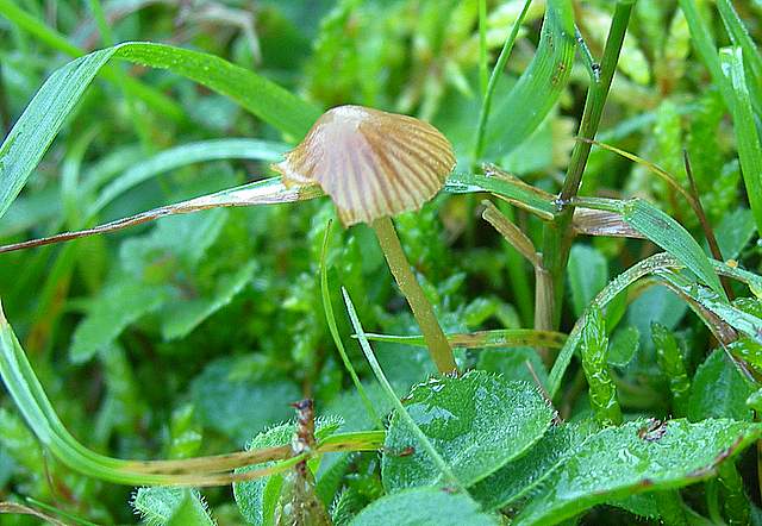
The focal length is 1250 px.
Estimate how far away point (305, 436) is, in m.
0.117
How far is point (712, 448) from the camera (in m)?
0.113
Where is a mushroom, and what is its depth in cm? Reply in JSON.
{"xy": [380, 187], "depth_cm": 11.6}
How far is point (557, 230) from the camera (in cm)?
13.5
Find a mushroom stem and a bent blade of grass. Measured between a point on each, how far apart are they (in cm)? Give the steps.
Mushroom stem: at (414, 295), depth ≈ 12.9 cm
Bent blade of grass: at (483, 338), depth ≈ 13.7 cm
Gap across the image ≈ 0.9 cm
Depth gap = 13.7 - 12.9 = 0.8 cm
Straight-line distance = sqrt(gap across the image^2 + depth gap^2) = sqrt(0.9^2 + 0.8^2) = 1.2 cm
